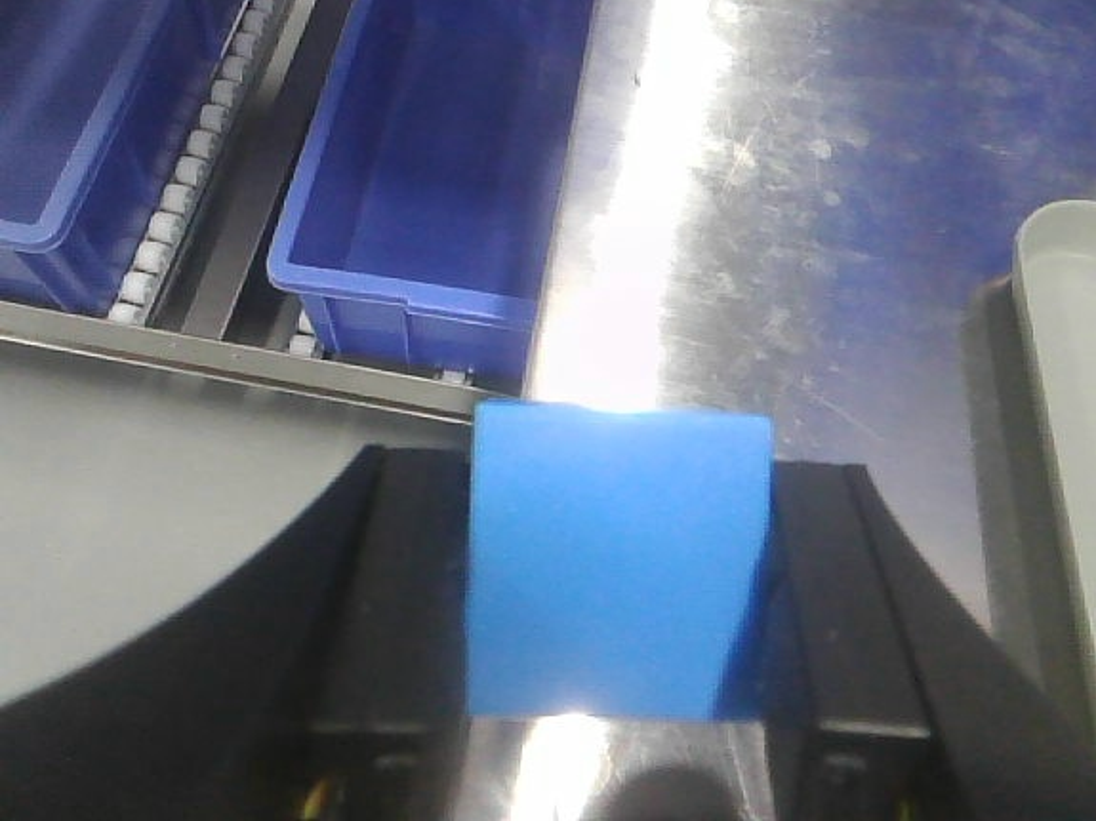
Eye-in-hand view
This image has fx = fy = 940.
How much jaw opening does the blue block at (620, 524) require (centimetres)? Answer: Just about 3.2 centimetres.
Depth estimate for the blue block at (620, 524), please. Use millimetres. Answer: Somewhere near 103 millimetres.
